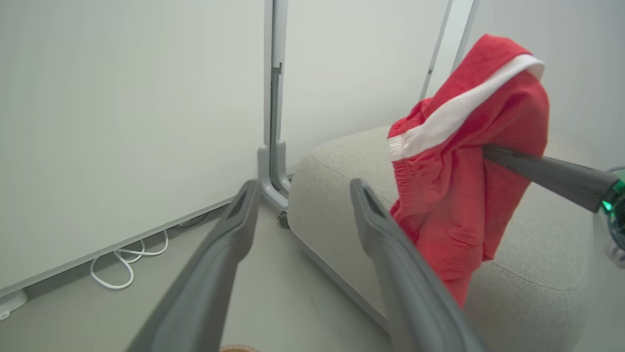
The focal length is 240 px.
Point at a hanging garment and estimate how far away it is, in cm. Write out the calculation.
Position in the image: (463, 161)
Edge pixels: (391, 127), (524, 192)
Span in the image = √((524 − 391)² + (192 − 127)²) = 148 px
Real span ≈ 11.7 cm
Depth = focal length × real span ÷ span in the image = 240 × 11.7 ÷ 148 = 19.0 cm
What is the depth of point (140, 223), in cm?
62.7
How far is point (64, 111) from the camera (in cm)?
43.3
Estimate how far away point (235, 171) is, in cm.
78.1
